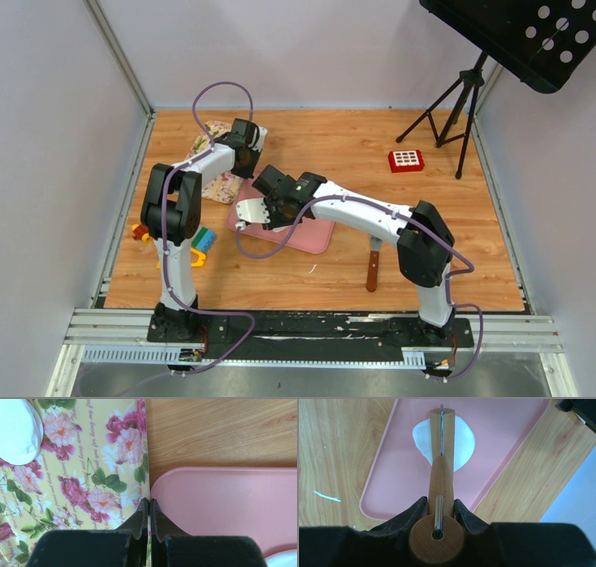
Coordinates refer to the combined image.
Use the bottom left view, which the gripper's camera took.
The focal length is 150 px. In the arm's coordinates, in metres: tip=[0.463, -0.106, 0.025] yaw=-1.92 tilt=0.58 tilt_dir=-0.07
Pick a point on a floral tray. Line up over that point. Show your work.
Floral tray: at (87, 451)
Where the gripper would land: (151, 499)
Gap right in the picture ≈ -0.063 m
Gap up in the picture ≈ 0.046 m
Picture right, in the arm's axes = (cos(yaw), sin(yaw)) = (cos(-1.92), sin(-1.92)) = (-0.342, -0.940)
Picture up, in the arm's axes = (-sin(yaw), cos(yaw)) = (0.940, -0.342)
Move = gap right × picture right + gap up × picture up = -0.063 × (-0.342, -0.940) + 0.046 × (0.940, -0.342) = (0.065, 0.043) m
New position = tip + move = (0.463, -0.106) + (0.065, 0.043) = (0.528, -0.063) m
Length of the move = √(0.065² + 0.043²) = 0.078 m
Already lined up (within 0.02 m)? 0.078 ≥ 0.02, so no
